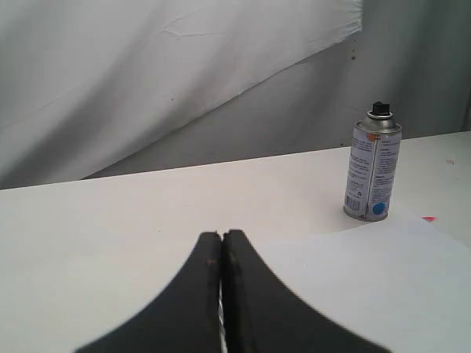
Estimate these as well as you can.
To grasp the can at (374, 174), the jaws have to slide right.
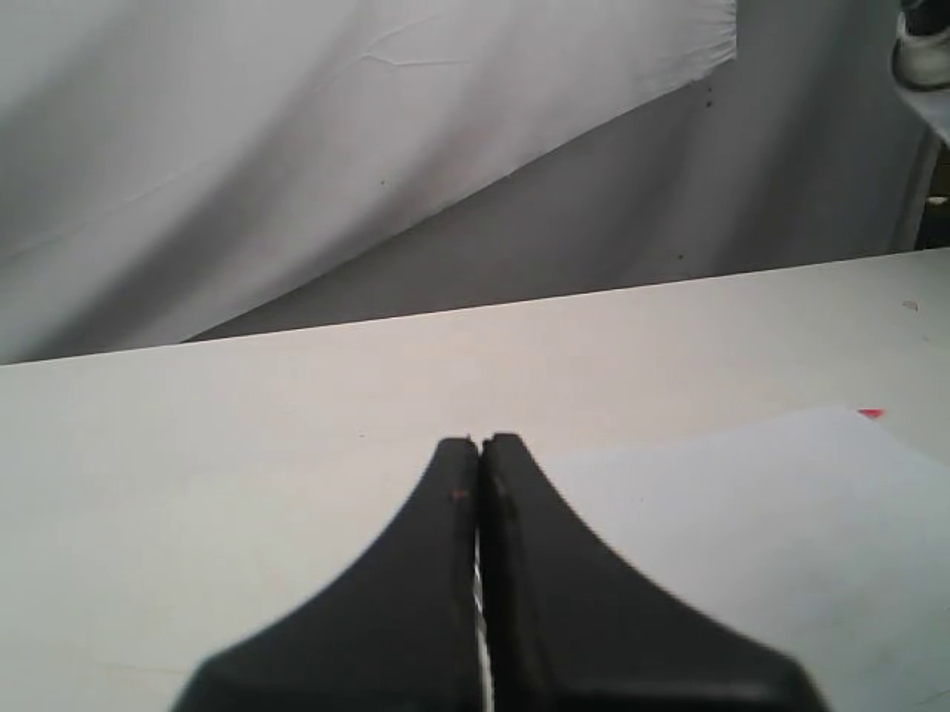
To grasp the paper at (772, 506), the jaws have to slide right.
